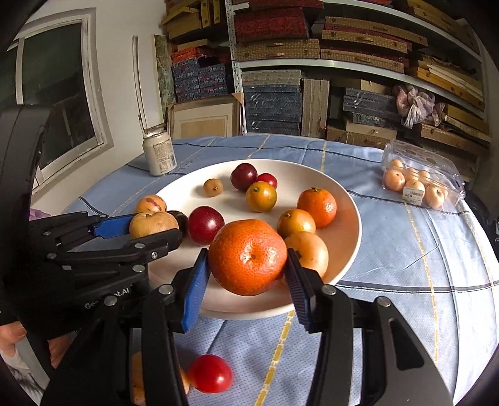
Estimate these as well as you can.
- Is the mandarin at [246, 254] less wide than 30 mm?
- No
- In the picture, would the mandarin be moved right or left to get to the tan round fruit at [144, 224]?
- Left
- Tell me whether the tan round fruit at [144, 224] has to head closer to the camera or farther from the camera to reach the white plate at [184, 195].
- Farther
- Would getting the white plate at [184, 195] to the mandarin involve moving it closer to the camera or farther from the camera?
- Closer
